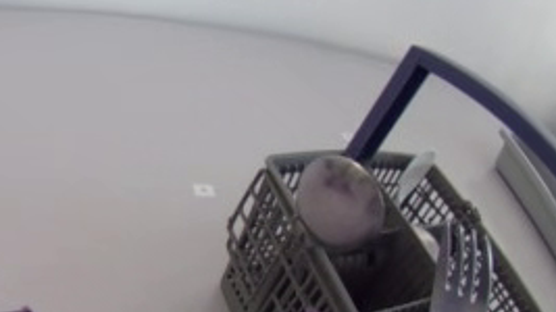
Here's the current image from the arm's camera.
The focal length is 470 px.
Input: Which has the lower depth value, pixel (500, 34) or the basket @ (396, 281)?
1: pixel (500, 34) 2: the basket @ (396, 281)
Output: 2: the basket @ (396, 281)
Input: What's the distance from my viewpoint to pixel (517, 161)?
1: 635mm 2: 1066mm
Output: 1: 635mm
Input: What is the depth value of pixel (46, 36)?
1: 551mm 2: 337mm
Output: 1: 551mm
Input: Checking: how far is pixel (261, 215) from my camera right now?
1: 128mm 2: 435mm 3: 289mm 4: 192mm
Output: 3: 289mm
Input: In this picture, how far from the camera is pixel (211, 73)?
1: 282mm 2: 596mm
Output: 2: 596mm
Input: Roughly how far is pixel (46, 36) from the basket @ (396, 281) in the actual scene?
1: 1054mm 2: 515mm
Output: 2: 515mm
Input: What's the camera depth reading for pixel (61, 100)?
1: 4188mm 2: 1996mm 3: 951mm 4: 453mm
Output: 4: 453mm
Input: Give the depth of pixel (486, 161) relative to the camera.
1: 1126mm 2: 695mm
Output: 2: 695mm
